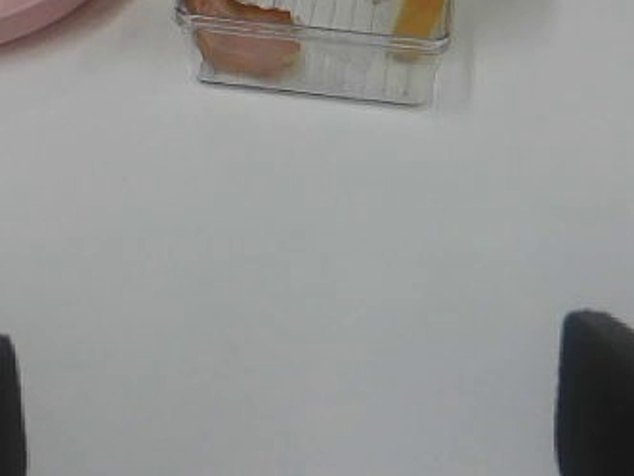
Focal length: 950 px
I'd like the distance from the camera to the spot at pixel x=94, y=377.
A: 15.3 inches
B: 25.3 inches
A
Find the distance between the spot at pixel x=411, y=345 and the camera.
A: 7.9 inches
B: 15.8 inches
B
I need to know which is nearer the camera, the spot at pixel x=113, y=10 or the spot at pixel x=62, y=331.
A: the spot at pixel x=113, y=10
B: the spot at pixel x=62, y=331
B
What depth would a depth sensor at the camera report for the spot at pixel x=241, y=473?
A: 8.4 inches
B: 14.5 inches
B
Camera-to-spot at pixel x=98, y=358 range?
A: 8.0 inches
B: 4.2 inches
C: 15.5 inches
C
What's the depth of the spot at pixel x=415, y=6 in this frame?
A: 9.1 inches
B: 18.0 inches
B
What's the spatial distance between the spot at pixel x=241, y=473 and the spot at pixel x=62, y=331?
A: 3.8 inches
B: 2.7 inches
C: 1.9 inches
A
